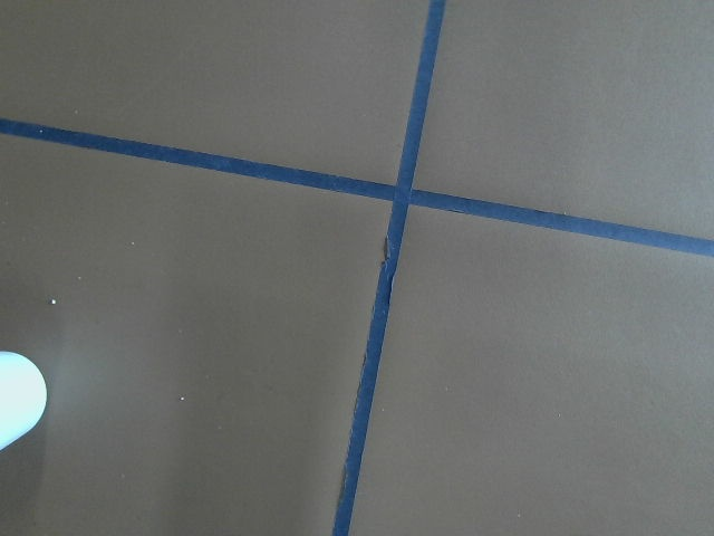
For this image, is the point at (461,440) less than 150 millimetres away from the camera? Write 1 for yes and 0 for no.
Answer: 0
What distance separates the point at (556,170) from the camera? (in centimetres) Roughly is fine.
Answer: 33 centimetres
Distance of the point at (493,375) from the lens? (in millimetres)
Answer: 332 millimetres
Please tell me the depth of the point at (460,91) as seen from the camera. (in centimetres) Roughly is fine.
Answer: 34 centimetres
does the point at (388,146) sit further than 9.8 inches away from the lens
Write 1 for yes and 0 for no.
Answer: 1
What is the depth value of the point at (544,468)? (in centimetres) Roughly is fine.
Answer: 33 centimetres
